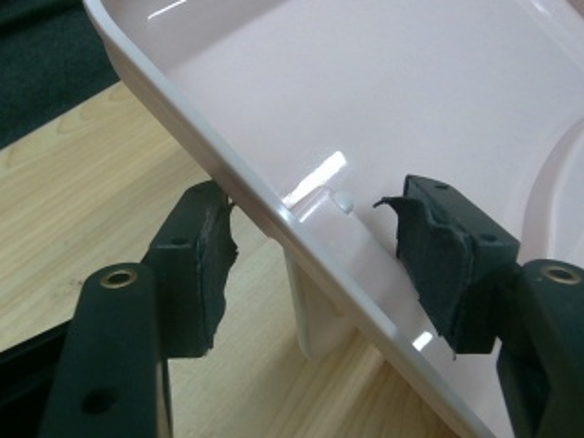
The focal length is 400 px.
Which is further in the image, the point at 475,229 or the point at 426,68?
the point at 426,68

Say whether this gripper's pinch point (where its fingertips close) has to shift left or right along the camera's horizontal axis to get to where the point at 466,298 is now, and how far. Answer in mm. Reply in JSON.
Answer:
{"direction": "right", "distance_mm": 32}

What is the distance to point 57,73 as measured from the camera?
4.184ft

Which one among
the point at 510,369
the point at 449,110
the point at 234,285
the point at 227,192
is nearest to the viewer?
the point at 510,369

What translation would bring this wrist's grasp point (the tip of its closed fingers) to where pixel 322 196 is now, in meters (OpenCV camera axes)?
(0.007, -0.004, 0.036)

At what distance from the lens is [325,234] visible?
0.134 meters

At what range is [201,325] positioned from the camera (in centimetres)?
8.3

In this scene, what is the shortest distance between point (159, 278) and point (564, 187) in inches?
7.56

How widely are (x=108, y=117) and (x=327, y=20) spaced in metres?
0.203

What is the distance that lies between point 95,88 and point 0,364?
54.75 inches

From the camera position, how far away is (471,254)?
0.266ft

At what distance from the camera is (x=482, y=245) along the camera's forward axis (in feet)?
0.259

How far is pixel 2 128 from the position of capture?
3.716 ft

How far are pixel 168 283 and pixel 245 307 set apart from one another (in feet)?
0.496

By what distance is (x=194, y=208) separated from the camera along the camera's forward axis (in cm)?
9.5

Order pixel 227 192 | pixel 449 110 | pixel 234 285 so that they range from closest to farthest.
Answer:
pixel 227 192 < pixel 449 110 < pixel 234 285

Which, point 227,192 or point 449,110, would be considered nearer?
point 227,192

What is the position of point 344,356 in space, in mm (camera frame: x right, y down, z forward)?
(28, 74, 213)

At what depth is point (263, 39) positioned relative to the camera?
0.538 feet

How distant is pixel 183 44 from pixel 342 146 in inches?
2.85

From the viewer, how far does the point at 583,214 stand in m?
0.188

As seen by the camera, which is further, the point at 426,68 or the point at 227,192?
the point at 426,68

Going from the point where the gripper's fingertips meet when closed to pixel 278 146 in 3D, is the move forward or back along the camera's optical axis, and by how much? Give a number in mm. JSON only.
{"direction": "forward", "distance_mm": 41}

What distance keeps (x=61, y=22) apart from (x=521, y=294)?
5.787 feet

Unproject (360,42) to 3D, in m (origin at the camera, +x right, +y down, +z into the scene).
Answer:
(0.031, -0.079, 0.178)

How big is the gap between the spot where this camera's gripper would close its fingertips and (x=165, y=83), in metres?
0.046

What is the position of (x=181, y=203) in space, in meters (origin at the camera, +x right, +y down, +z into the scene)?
(-0.027, -0.004, 0.098)
